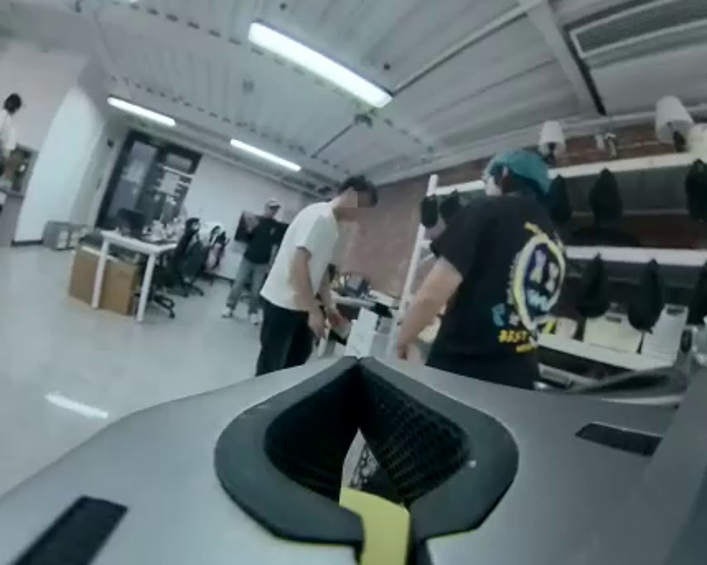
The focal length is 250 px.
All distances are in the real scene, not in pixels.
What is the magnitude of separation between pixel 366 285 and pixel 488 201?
261.4cm

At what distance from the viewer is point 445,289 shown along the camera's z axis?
64.2cm

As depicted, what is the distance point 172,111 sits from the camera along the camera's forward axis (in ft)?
9.163

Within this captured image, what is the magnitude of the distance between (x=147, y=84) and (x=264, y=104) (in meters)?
2.024

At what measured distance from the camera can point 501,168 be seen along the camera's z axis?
2.355 feet

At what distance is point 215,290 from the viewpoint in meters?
4.077

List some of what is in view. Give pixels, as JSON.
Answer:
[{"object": "tablecloth", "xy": [381, 546]}]

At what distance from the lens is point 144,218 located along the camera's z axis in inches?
79.89

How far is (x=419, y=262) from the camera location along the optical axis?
1824mm

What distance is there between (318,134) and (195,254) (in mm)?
2310

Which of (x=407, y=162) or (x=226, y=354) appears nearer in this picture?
(x=226, y=354)

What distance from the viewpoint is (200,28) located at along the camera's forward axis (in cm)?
133.0

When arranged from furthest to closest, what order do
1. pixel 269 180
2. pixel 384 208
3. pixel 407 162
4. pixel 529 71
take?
pixel 269 180 > pixel 384 208 > pixel 407 162 > pixel 529 71

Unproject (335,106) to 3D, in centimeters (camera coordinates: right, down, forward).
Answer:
(-20.5, -197.6, 234.9)

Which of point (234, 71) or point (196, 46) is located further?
point (234, 71)

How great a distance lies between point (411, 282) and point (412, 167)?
5.838ft

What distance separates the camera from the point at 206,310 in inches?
118.95

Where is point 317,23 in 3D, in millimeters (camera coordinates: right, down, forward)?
(-280, -1949, 1260)
